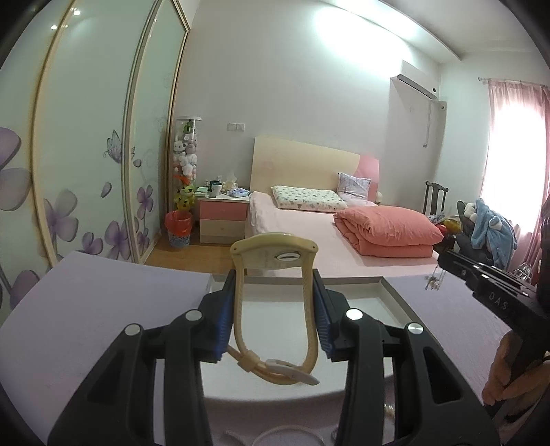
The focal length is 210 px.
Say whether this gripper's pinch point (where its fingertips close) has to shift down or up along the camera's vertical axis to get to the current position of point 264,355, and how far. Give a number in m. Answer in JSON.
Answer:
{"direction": "down", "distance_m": 0.130}

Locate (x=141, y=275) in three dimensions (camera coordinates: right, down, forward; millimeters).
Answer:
(-246, 94, 327)

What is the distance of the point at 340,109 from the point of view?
6.611 feet

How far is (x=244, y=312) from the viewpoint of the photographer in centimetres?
29.8

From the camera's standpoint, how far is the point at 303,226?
1.49 m

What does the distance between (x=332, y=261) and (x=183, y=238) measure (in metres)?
1.32

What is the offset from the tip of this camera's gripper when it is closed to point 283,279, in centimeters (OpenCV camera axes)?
(1.4, 5.6, 21.4)

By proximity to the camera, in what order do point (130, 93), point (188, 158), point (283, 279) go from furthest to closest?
point (188, 158) → point (130, 93) → point (283, 279)

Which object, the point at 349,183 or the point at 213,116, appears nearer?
the point at 213,116

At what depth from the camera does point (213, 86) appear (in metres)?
1.74

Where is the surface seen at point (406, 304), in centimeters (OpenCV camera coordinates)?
(22.5, 13.7, 29.1)

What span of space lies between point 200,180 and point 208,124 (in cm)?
59.2

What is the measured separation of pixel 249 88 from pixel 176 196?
1310 millimetres

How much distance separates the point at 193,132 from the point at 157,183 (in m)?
0.57

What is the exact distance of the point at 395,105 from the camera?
206.1 cm

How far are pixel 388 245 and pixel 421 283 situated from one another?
78.9 cm

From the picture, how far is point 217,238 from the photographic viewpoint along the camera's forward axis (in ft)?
6.39

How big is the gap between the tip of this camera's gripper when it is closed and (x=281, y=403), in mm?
140

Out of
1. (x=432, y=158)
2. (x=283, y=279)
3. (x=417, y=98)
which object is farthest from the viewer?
(x=432, y=158)

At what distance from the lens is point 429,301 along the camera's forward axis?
0.35m

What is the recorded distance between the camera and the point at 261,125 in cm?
197.3

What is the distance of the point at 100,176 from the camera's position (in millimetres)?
851

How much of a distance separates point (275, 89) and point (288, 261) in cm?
223.3

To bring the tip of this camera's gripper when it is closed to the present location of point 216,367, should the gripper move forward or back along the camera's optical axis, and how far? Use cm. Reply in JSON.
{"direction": "forward", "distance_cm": 6.9}

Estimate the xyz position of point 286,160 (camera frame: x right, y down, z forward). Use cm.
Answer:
(12.3, -64.6, 207.3)

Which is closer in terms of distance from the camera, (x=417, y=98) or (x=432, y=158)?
(x=417, y=98)
